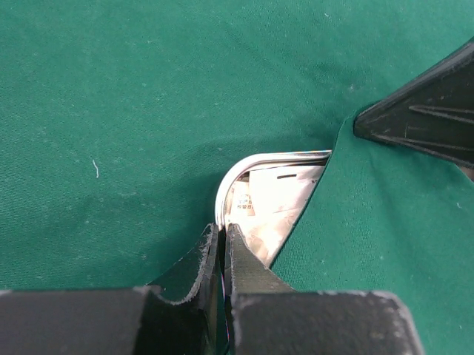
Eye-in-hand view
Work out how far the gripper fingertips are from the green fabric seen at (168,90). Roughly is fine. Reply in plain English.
Estimated at 0.09 metres.

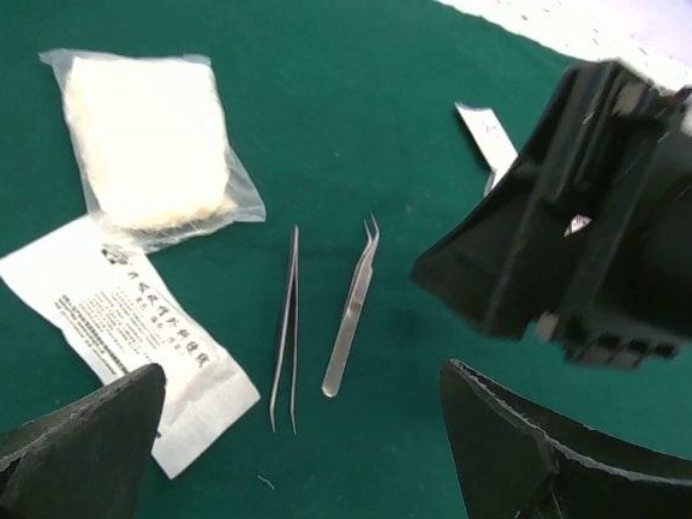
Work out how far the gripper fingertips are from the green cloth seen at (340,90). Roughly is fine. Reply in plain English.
Estimated at 0.27 metres.

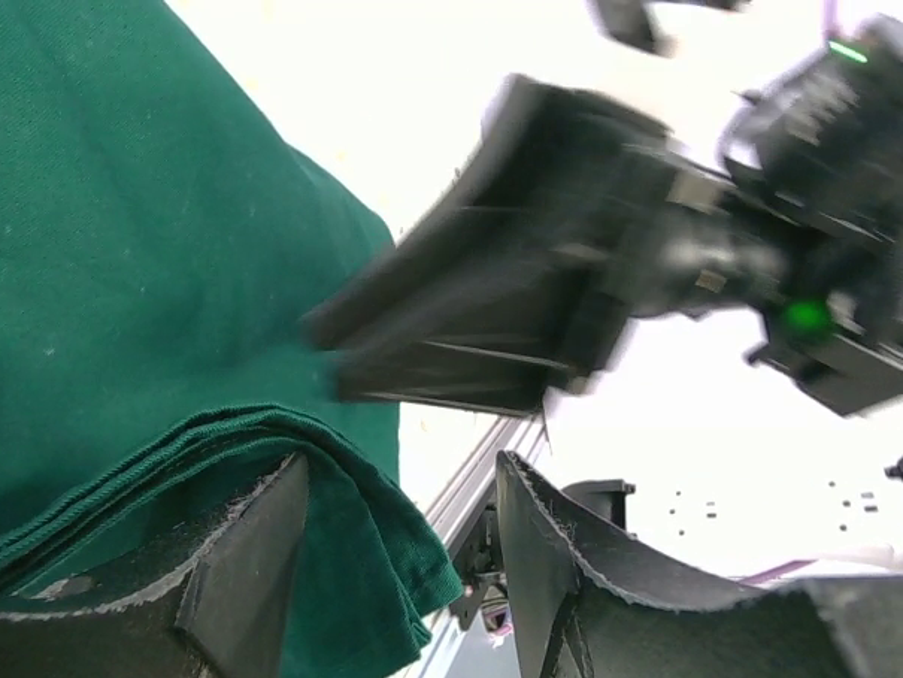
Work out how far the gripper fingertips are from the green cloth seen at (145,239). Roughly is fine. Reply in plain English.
Estimated at 0.12 metres.

